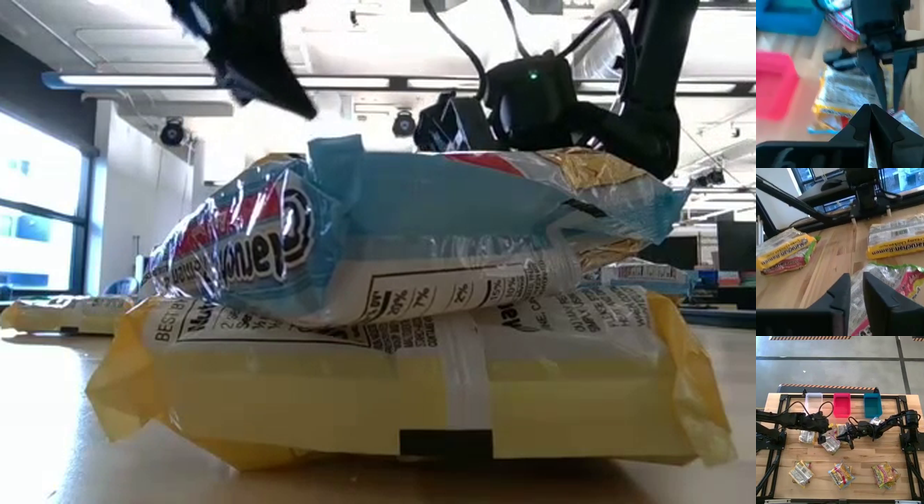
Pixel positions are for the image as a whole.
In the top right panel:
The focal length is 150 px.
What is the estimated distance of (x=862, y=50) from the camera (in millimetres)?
207

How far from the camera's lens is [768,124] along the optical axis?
12.45 inches

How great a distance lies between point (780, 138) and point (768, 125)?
0.039 m

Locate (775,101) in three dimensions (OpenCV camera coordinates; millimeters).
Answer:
(-106, 29, 266)

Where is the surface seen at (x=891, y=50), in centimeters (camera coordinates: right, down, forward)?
(6.9, -4.4, 19.5)

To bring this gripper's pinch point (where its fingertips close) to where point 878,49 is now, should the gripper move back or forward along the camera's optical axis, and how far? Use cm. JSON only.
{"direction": "forward", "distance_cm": 9.1}

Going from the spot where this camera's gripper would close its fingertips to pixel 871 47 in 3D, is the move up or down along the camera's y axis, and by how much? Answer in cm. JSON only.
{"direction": "up", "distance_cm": 7.0}

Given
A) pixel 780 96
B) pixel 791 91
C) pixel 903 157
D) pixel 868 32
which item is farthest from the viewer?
pixel 791 91

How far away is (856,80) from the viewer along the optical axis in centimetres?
26.2

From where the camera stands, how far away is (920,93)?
0.977 ft

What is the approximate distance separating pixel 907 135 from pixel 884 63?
0.168 meters

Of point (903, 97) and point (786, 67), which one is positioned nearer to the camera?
point (903, 97)

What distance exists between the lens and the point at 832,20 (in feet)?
1.307

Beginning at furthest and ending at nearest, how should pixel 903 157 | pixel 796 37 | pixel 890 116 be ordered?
pixel 796 37 > pixel 890 116 > pixel 903 157

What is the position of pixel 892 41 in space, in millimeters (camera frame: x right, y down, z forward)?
(69, -56, 193)

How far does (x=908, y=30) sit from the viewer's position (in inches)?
14.90

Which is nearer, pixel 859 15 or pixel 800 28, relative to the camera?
pixel 859 15

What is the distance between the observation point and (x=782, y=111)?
29.8 cm

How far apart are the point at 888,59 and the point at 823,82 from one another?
0.114 metres

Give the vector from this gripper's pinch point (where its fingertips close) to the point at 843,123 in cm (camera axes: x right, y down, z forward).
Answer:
(-1.6, 4.8, 15.6)

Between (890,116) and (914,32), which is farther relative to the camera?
(914,32)

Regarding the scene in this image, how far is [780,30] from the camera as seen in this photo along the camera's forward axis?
40.6 centimetres

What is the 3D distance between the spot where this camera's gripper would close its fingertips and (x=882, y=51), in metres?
0.117

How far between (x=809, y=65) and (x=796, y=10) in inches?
7.99

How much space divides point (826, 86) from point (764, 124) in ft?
0.535

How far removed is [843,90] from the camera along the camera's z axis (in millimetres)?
254

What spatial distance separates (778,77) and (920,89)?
1.040 ft
